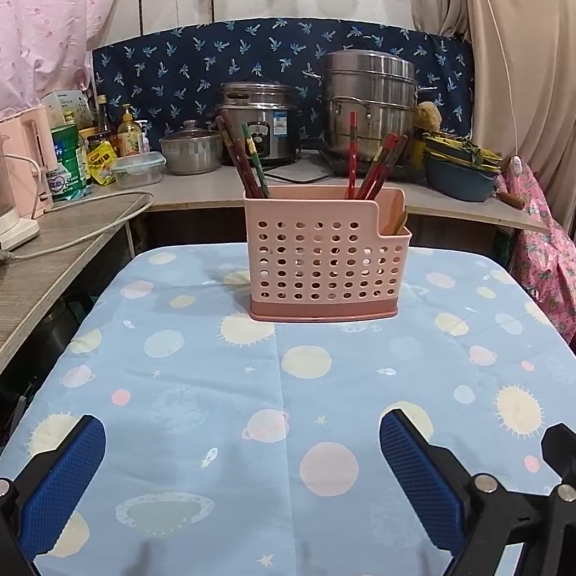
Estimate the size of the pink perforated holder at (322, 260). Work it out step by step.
True span ≈ 15.9 cm
Edge pixels: (326, 186), (329, 321)
Span in the image = √((329 − 326)² + (321 − 186)²) = 135 px
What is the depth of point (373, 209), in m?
0.312
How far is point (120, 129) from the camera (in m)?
0.950
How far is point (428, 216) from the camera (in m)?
0.758
